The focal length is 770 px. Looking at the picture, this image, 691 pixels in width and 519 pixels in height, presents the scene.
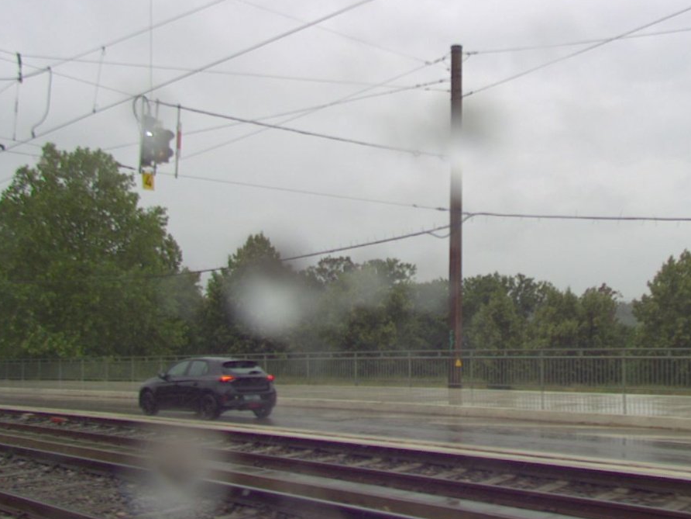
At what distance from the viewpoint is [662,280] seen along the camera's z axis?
208 ft

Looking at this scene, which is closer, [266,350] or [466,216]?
[466,216]

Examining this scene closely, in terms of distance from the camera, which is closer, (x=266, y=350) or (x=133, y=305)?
(x=133, y=305)

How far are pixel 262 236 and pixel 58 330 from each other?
74.9 ft

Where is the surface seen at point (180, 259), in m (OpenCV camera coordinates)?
(-14.34, 0.12, 68.95)

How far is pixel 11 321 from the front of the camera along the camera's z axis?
47.2 m

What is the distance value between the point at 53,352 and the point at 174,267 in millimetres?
24814

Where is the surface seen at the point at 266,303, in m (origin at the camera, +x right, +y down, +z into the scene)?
(-6.45, 3.63, 64.45)

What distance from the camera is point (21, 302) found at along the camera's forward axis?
4481cm

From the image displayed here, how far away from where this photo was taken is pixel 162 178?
1845 cm

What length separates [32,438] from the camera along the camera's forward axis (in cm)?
1340

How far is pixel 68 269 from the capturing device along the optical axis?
1842 inches

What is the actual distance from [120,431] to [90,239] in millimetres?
36106

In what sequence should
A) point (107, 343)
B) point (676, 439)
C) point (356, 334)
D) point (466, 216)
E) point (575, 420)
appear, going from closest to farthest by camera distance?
point (676, 439), point (575, 420), point (466, 216), point (107, 343), point (356, 334)

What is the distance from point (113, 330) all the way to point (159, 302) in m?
3.53

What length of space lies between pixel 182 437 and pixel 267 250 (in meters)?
54.6

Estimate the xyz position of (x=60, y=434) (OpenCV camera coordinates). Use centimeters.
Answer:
(-476, 286, 1317)

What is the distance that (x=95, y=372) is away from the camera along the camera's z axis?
45.1 metres

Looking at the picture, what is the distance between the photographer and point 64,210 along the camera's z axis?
162 ft

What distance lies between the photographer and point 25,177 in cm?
5134

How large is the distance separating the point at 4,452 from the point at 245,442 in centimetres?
330

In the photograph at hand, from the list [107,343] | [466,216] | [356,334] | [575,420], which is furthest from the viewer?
[356,334]
